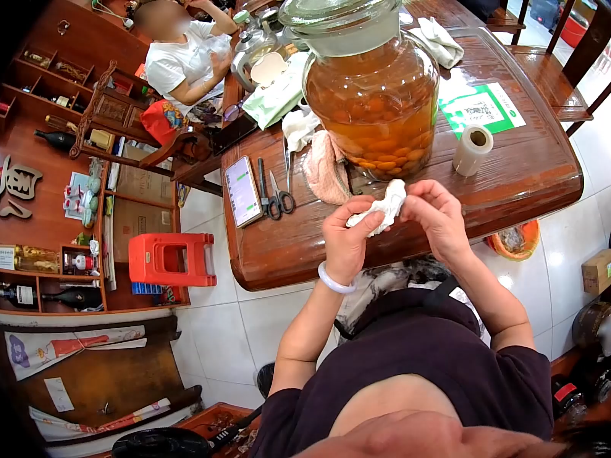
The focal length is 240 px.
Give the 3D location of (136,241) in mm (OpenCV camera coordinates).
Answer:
(-933, 66, 1036)

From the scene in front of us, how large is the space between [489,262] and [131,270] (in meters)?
1.865

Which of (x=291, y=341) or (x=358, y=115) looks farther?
(x=291, y=341)

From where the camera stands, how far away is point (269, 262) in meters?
0.491

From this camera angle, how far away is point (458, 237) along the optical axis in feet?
0.770

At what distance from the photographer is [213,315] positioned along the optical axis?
1370mm

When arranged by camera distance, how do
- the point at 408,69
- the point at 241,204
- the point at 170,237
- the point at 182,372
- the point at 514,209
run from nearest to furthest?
the point at 408,69 → the point at 514,209 → the point at 241,204 → the point at 170,237 → the point at 182,372

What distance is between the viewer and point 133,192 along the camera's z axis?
128.7 centimetres

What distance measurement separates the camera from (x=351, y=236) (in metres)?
0.283

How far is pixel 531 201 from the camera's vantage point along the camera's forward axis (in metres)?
0.274

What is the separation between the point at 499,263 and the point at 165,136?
5.657 feet

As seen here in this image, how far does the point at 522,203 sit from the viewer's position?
0.284 m

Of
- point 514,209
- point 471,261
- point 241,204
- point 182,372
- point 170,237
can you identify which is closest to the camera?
point 471,261

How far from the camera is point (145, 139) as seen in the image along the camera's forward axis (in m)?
0.960

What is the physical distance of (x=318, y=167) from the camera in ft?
1.392

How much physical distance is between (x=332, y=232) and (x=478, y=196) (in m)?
0.270

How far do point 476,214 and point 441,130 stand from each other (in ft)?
0.561

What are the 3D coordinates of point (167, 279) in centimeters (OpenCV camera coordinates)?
(-79.2, 28.6, 114.6)

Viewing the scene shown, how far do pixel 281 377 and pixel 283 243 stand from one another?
0.855 feet

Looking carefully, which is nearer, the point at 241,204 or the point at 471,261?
the point at 471,261

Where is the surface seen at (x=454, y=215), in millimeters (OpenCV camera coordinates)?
(177, -16, 239)

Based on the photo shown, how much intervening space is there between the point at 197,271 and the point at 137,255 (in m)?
0.396
